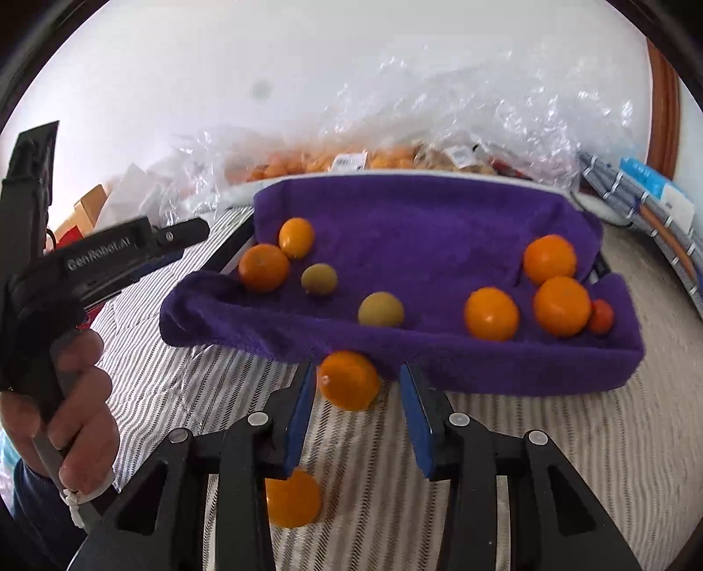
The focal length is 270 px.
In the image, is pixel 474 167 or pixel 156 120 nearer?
pixel 474 167

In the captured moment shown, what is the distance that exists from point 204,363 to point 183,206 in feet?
0.813

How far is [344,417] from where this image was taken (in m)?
0.140

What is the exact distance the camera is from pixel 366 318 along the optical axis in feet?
0.516

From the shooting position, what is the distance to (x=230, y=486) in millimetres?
48

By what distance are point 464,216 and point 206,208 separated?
32.6cm

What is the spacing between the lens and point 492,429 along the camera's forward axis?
0.393 feet

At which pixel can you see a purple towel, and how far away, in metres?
(421, 229), 0.241 metres

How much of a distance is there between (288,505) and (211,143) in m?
0.365

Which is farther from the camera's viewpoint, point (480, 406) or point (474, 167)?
point (474, 167)

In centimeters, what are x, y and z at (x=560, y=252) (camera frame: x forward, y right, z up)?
(14.9, 14.4, 3.3)

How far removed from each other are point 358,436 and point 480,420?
0.066 metres

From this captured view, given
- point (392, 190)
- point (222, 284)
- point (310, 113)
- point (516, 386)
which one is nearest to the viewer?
point (516, 386)

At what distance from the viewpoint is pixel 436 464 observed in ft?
0.208

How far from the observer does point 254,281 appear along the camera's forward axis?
19.6cm

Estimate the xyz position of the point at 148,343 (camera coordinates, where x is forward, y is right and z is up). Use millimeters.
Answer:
(196, -195, -42)

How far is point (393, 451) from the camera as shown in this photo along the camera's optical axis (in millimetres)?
122

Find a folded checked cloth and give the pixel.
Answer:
[641, 211]

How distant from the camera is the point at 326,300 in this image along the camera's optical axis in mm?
197
